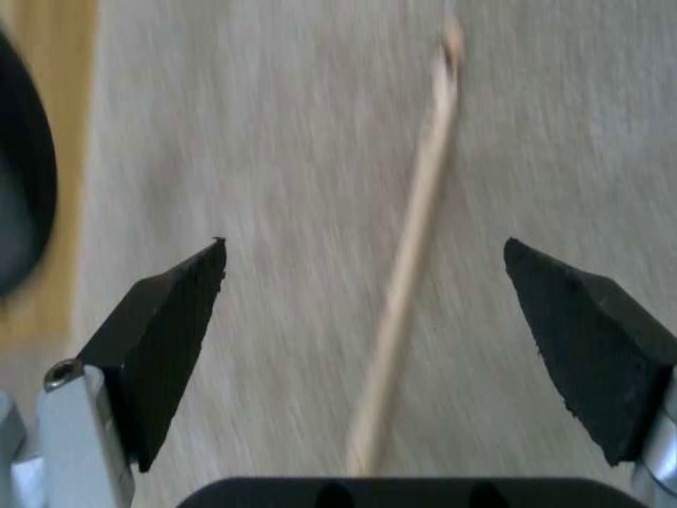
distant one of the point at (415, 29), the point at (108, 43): point at (108, 43)
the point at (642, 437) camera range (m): 0.07
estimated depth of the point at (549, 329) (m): 0.10
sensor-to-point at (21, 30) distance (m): 0.46
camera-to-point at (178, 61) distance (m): 0.43
